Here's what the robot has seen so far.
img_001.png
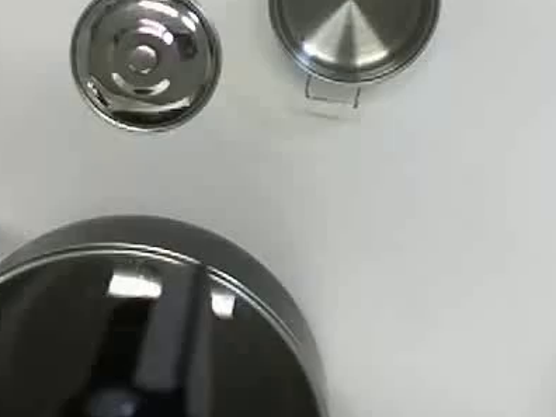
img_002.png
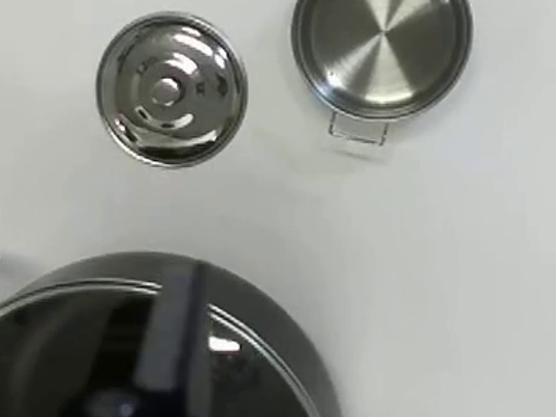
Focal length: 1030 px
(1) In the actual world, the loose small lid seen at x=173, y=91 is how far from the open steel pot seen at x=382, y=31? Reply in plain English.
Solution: It's about 136 millimeters.
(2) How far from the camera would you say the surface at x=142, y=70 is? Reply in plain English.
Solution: Approximately 640 millimeters.
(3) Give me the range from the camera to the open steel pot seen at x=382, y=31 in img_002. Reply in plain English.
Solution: The camera is 599 millimeters from the open steel pot seen at x=382, y=31 in img_002.
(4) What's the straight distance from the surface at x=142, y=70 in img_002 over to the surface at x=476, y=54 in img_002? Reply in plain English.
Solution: 205 millimeters or so.
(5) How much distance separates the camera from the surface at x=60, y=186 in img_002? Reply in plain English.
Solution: 668 millimeters.
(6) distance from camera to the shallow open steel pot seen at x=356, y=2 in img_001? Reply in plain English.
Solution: 625 millimeters or so.
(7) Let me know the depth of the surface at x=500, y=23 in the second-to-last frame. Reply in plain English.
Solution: That's 646 millimeters.
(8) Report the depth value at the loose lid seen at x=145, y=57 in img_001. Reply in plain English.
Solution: 652 millimeters.
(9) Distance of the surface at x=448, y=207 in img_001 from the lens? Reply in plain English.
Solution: I'd estimate 672 millimeters.
